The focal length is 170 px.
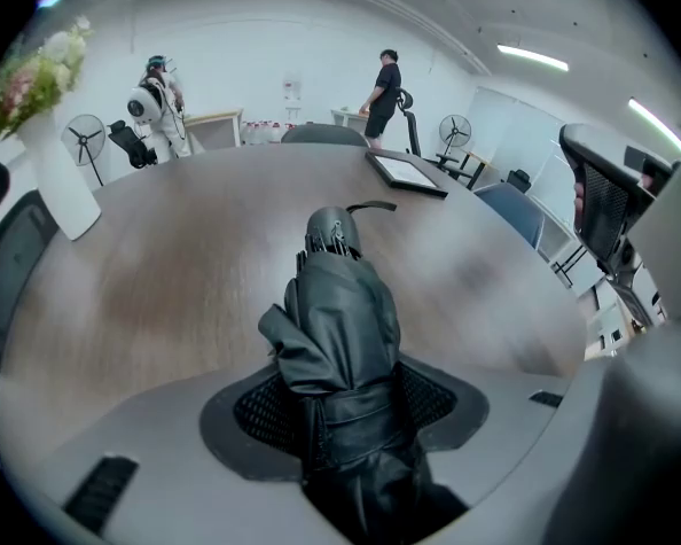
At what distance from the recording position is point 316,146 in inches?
16.86

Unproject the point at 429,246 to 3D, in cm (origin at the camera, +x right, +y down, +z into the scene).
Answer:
(12.2, -3.6, 22.2)

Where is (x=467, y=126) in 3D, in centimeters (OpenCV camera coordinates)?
(295.1, -337.7, 273.3)

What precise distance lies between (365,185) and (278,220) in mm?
187

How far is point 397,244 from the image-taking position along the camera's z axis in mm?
212

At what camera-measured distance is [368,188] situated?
0.973ft

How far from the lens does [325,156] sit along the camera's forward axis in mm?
377

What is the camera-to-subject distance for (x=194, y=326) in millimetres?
115

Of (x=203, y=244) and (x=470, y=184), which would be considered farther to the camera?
(x=470, y=184)

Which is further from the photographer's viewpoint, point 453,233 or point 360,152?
point 360,152

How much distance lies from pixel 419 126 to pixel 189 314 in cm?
458.2

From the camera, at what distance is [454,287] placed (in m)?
0.18

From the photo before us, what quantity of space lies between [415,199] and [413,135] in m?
1.30

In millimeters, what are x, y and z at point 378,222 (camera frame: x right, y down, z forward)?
(54, -71, 236)

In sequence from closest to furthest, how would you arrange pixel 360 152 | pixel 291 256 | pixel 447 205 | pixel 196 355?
pixel 196 355 < pixel 291 256 < pixel 447 205 < pixel 360 152

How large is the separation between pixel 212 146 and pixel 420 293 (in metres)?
3.48

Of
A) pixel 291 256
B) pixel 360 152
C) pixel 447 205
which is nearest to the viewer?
pixel 291 256

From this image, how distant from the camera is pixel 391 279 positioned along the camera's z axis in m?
0.18

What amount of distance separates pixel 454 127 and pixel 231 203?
501.5 cm

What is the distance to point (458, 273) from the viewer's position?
19.8 cm

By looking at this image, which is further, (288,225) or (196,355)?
(288,225)

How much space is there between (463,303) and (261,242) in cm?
23.6

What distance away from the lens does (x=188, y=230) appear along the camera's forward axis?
176 millimetres
